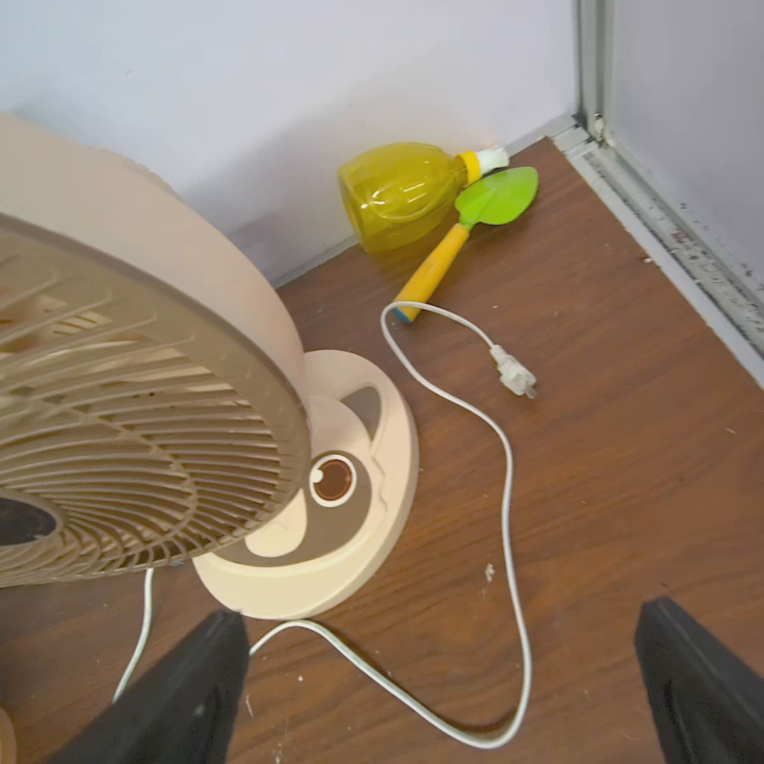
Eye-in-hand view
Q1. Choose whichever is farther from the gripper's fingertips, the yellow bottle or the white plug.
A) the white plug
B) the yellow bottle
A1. B) the yellow bottle

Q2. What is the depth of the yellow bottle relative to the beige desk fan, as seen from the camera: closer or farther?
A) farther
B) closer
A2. A) farther

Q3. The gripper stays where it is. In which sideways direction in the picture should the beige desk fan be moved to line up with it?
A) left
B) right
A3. B) right

